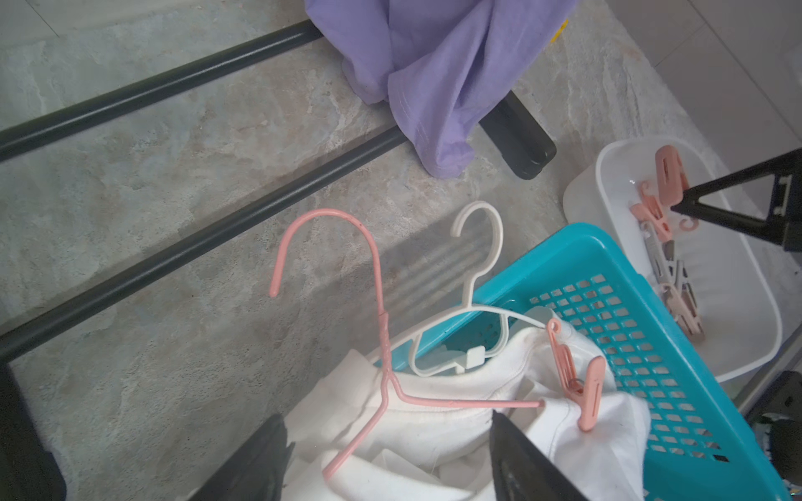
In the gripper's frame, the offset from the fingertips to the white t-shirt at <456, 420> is 0.043 m to the right, 0.080 m down and 0.056 m forward.
